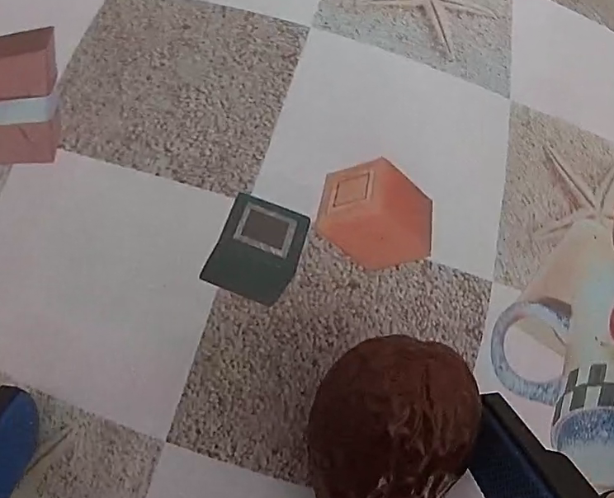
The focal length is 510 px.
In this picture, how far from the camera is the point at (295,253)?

125 millimeters

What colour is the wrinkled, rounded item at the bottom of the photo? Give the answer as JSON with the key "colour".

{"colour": "brown"}

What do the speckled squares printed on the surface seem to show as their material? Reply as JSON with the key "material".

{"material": "sand"}

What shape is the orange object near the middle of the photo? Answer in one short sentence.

It is shaped like a cube.

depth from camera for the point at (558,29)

165 millimeters

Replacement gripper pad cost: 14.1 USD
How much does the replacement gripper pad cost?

14.1 USD

